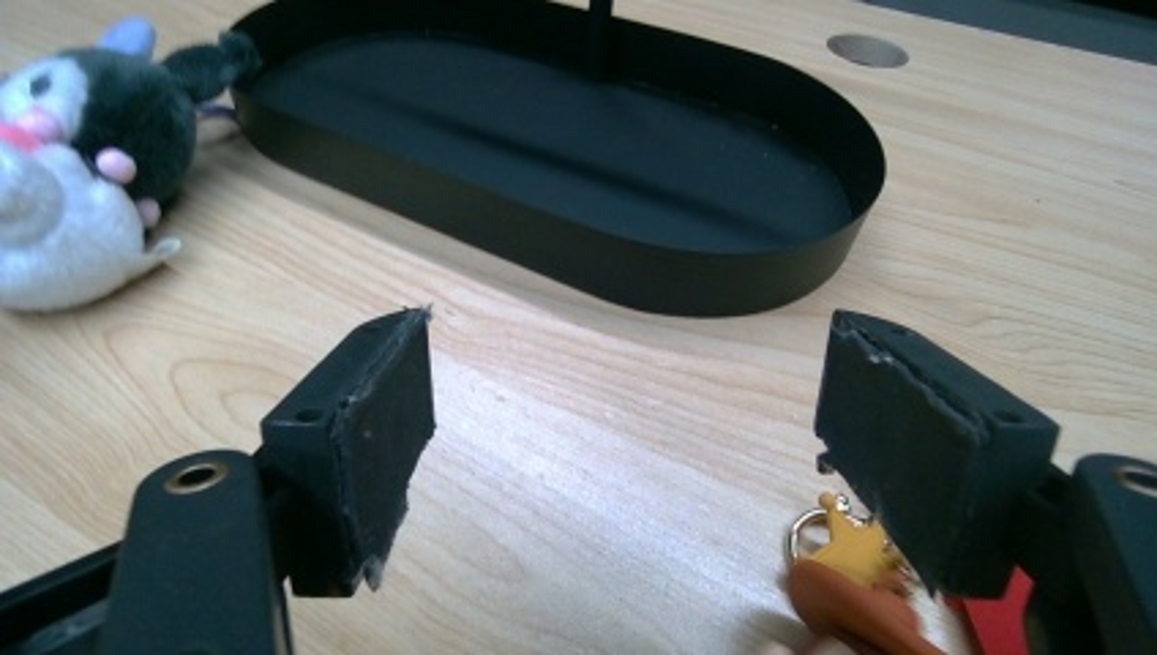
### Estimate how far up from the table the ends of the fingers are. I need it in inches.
2.4in

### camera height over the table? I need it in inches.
5.8in

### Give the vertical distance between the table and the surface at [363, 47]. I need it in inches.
0.0in

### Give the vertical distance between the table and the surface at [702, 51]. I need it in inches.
1.1in

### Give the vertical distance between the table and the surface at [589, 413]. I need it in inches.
0.0in

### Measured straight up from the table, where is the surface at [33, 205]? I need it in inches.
1.6in

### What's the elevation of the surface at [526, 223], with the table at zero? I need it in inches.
0.8in

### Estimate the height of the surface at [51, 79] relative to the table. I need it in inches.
2.1in

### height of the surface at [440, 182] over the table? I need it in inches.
1.0in

